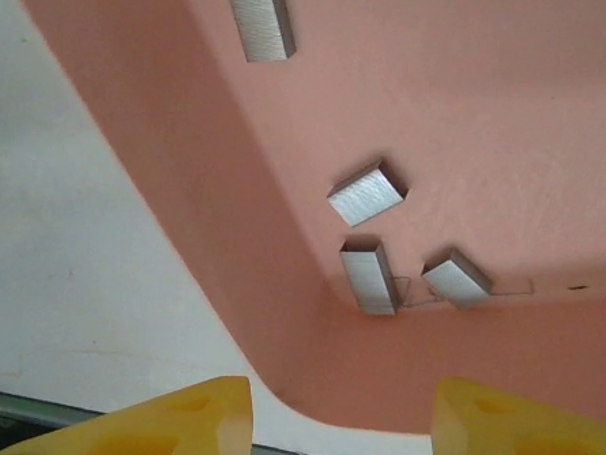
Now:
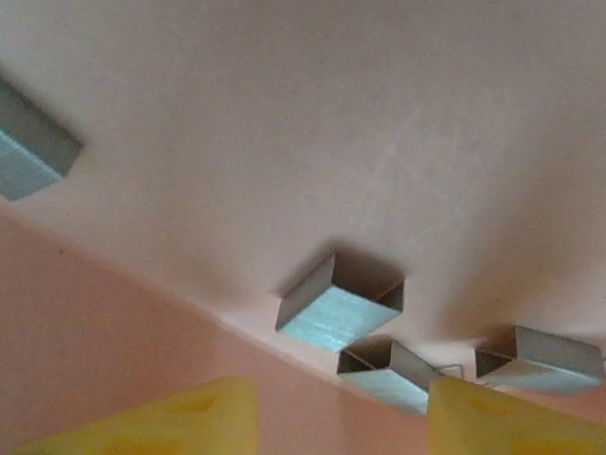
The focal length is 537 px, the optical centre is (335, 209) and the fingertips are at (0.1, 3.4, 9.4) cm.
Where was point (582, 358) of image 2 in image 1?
[481, 285]
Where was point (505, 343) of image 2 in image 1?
[443, 263]
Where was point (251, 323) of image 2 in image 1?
[309, 192]
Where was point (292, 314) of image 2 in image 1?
[341, 187]
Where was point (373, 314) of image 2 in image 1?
[388, 197]
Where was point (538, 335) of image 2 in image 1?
[463, 261]
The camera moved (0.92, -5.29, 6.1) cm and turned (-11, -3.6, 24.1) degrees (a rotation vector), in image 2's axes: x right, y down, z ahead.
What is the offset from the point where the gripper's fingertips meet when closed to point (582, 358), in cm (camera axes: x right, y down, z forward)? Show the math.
In image 1: (481, 285)
Lens distortion: small
Corrected for the turn = (481, 285) rotated by (11, 3.6, -24.1) degrees = (515, 110)
Parallax in y = 110 - 358 = -248 px
Pixels from centre = 110 - 209 = -99 px
Depth = (focal length * move down - pixels from centre * move ahead) / parallax = (537 * (-5.29) - (-99) * 6.1) / (-248) = (-2840.73 - (-603.9)) / (-248) = -2236.83 / (-248) = 9.0 cm
Right of the camera = (x - centre x) * depth / focal length = (582 - 335) * 9.0 / 537 = 4.1 cm
Down from the camera = (y - centre y) * depth / focal length = (358 - 209) * 9.0 / 537 = 2.5 cm
Offset = (right, down, depth) - fingertips = (4.1, 2.5, 9.0) - (0.1, 3.4, 9.4) = (4.0, -0.9, -0.4) cm
If I closed now, would that point be between the fingertips? maybe
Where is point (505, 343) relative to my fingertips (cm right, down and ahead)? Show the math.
In image 1: (443, 263)
Lens distortion: small
Corrected for the turn = (443, 263) rotated by (11, 3.6, -24.1) degrees = (470, 105)
Parallax in y = 105 - 343 = -238 px
Pixels from centre = 105 - 209 = -104 px
Depth = (focal length * move down - pixels from centre * move ahead) / parallax = (537 * (-5.29) - (-104) * 6.1) / (-238) = (-2840.73 - (-634.4)) / (-238) = -2206.33 / (-238) = 9.3 cm
Right of the camera = (x - centre x) * depth / focal length = (505 - 335) * 9.3 / 537 = 2.9 cm
Down from the camera = (y - centre y) * depth / focal length = (343 - 209) * 9.3 / 537 = 2.3 cm
Offset = (right, down, depth) - fingertips = (2.9, 2.3, 9.3) - (0.1, 3.4, 9.4) = (2.8, -1.1, -0.1) cm
If I closed now, would that point be between the fingertips? maybe
